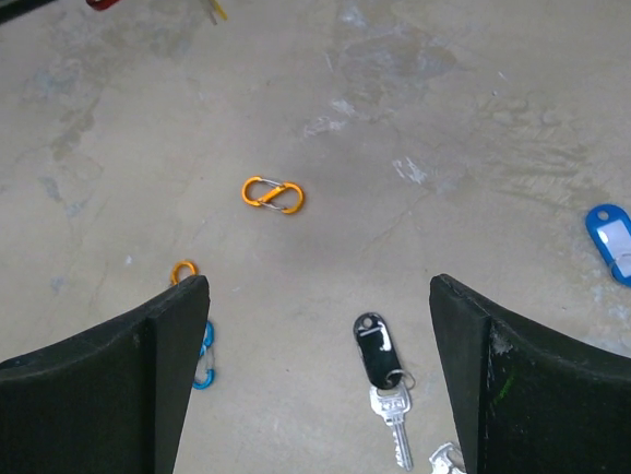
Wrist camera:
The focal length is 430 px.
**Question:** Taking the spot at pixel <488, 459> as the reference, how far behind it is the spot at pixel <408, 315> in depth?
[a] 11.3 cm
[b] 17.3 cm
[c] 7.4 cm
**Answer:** [b] 17.3 cm

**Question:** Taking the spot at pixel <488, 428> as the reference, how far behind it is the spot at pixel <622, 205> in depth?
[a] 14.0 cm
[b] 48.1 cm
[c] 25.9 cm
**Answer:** [a] 14.0 cm

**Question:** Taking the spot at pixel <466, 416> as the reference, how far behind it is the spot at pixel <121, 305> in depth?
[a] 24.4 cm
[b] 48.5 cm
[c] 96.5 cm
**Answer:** [a] 24.4 cm

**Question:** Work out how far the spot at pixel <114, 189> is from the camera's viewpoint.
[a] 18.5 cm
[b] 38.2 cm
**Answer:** [b] 38.2 cm

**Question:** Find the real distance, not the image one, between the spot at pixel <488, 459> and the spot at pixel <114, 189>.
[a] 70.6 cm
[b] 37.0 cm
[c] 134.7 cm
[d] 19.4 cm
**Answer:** [b] 37.0 cm

